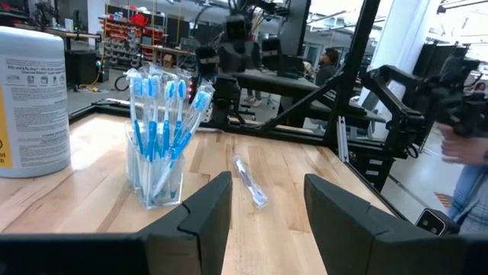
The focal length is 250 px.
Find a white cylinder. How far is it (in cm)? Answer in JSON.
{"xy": [34, 127], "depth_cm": 31.0}
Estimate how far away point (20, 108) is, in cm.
29.6
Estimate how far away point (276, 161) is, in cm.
48.5
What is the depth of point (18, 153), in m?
0.312
